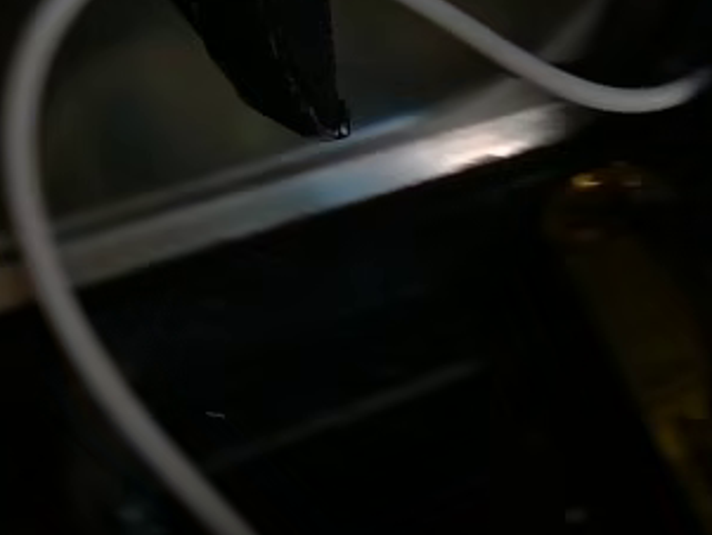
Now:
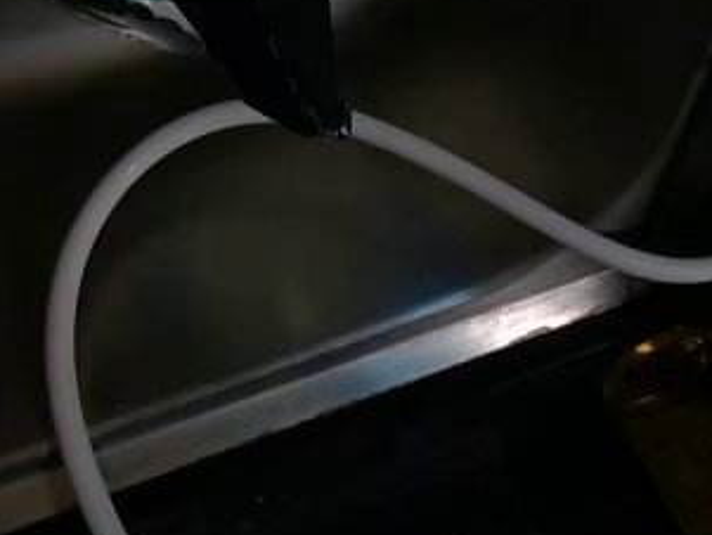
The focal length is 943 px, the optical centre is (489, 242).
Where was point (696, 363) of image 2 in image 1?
[633, 199]
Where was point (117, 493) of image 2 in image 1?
[77, 293]
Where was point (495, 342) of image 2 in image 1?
[443, 166]
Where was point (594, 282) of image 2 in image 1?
[542, 114]
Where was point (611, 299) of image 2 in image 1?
[557, 132]
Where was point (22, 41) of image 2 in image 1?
out of view
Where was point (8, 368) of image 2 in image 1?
out of view
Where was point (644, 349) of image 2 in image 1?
[585, 183]
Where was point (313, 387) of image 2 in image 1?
[264, 198]
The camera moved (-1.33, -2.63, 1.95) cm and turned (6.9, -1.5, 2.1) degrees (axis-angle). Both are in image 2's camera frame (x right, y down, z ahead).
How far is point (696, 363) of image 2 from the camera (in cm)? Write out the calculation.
In image 1: (633, 199)
Lens distortion: small
Without the rotation = (633, 199) rotated by (-6.9, 1.5, -2.1) degrees = (659, 307)
Parallax in y = 307 - 363 = -56 px
Pixels from centre = 307 - 242 = 65 px
Depth = (focal length * move down - pixels from centre * move ahead) / parallax = (943 * (-2.63) - 65 * 1.95) / (-56) = (-2480.09 - 126.75) / (-56) = -2606.84 / (-56) = 46.6 cm
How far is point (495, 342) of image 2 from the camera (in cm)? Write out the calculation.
In image 1: (443, 166)
Lens distortion: small
Without the rotation = (443, 166) rotated by (-6.9, 1.5, -2.1) degrees = (467, 281)
Parallax in y = 281 - 342 = -61 px
Pixels from centre = 281 - 242 = 39 px
Depth = (focal length * move down - pixels from centre * move ahead) / parallax = (943 * (-2.63) - 39 * 1.95) / (-61) = (-2480.09 - 76.05) / (-61) = -2556.14 / (-61) = 41.9 cm
